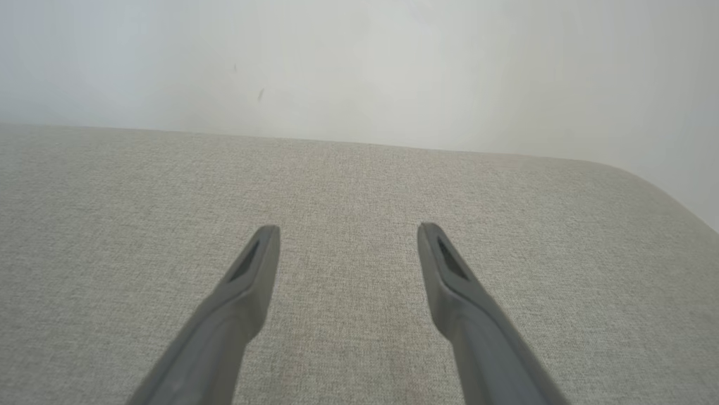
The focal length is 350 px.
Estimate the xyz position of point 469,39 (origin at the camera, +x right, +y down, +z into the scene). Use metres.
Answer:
(0.147, -0.215, 0.470)

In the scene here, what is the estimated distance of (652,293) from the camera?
216 millimetres

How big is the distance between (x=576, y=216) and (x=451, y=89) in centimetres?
28.1

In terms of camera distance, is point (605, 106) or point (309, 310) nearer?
point (309, 310)

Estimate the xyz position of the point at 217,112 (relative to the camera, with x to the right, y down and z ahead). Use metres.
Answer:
(-0.214, -0.135, 0.530)

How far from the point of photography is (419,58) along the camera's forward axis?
1.588ft

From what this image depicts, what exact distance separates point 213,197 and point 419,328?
17.6cm

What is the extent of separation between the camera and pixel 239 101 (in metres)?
0.521

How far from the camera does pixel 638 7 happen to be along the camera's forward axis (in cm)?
44.2

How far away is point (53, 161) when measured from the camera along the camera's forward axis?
294 mm

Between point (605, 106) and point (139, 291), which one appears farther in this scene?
point (605, 106)

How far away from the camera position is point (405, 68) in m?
0.491

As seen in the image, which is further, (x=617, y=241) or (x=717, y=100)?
(x=717, y=100)

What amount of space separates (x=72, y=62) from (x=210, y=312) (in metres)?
0.611

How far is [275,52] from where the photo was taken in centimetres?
48.7

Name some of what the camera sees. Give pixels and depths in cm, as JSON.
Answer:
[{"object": "pale wall", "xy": [360, 29], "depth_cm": 46.9}]

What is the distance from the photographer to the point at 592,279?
0.723ft

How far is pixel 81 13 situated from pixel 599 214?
66.1 centimetres
